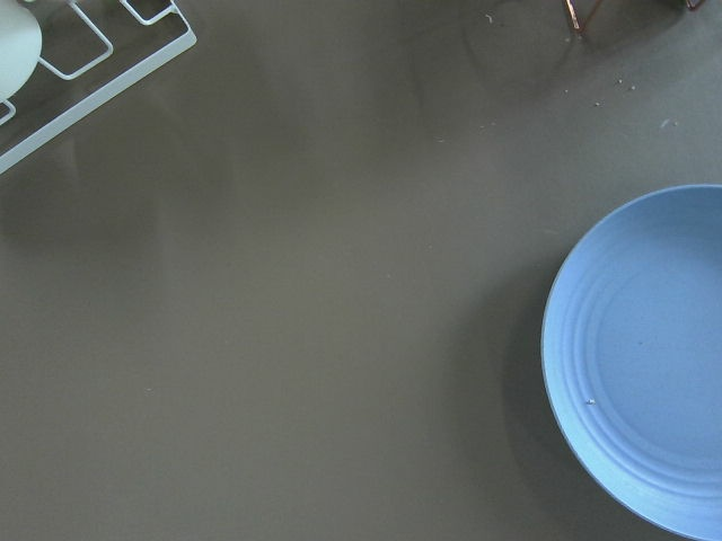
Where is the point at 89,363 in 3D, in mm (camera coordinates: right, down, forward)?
(-192, 64, 370)

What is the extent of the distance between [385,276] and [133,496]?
0.748 feet

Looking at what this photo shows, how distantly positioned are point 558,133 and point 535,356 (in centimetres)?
16.4

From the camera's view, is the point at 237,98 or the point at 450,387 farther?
the point at 237,98

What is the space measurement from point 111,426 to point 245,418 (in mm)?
94

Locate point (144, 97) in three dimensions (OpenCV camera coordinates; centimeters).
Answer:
(-16.5, -13.5, 40.0)

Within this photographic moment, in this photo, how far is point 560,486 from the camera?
1.141 feet

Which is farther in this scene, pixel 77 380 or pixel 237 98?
pixel 237 98

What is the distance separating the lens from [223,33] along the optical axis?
40.6 cm

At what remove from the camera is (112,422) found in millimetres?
363

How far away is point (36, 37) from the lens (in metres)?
0.314

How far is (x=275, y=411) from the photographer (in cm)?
36.1

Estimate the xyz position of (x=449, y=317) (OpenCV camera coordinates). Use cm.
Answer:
(6.2, 3.1, 36.7)

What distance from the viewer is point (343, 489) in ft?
1.153

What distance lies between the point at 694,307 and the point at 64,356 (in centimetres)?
43.9

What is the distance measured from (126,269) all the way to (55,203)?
3.02 inches

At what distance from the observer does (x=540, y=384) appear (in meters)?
0.358

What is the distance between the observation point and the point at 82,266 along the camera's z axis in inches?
15.02

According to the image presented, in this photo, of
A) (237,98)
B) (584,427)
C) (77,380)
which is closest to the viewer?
(584,427)

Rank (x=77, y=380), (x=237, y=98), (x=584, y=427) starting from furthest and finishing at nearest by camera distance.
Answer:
(x=237, y=98) → (x=77, y=380) → (x=584, y=427)

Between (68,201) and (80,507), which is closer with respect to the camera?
(80,507)

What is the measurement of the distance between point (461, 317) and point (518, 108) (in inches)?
6.33

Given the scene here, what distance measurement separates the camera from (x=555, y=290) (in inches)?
13.57
